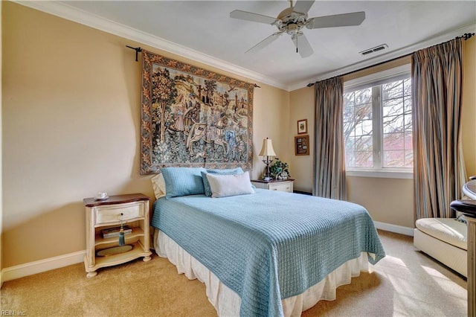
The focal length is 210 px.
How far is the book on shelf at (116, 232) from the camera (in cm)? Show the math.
Edges: (102, 234), (131, 229)
Actual size ≈ 33.1 cm
Size in pixels = √((131 − 102)² + (234 − 229)²) = 29 px
Depth = focal length × actual size ÷ size in pixels = 210 × 33.1 ÷ 29 = 239.7 cm
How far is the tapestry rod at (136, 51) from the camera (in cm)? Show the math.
Edges: (126, 45), (137, 61)
Actual size ≈ 24.9 cm
Size in pixels = √((137 − 126)² + (61 − 45)²) = 19 px
Depth = focal length × actual size ÷ size in pixels = 210 × 24.9 ÷ 19 = 275.2 cm
